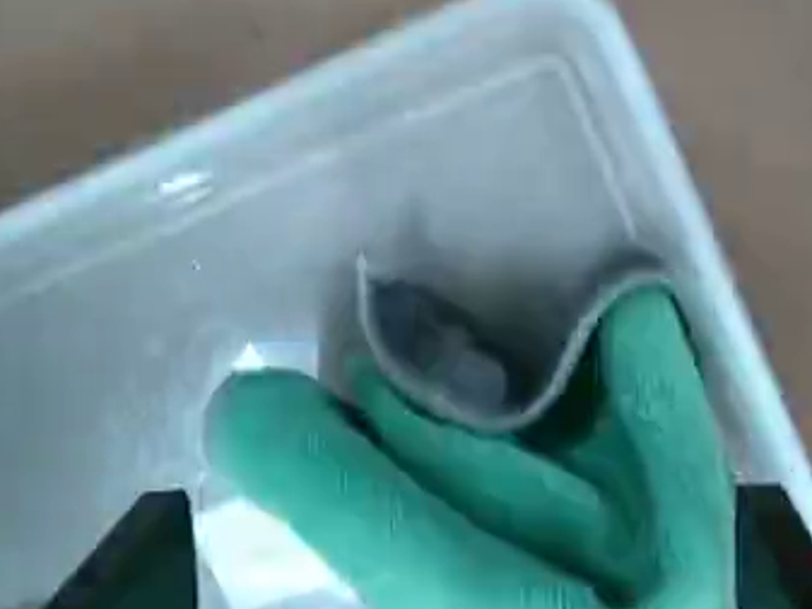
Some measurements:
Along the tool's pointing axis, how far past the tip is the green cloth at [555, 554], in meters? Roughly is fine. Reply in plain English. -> Along the gripper's pointing direction, the green cloth at [555, 554] lies ahead of the fingertips by 0.05m.
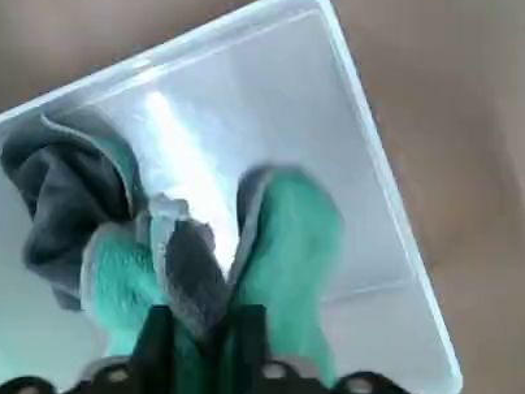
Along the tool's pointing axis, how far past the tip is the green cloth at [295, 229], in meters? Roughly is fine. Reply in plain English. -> Along the gripper's pointing direction, the green cloth at [295, 229] lies ahead of the fingertips by 0.01m.
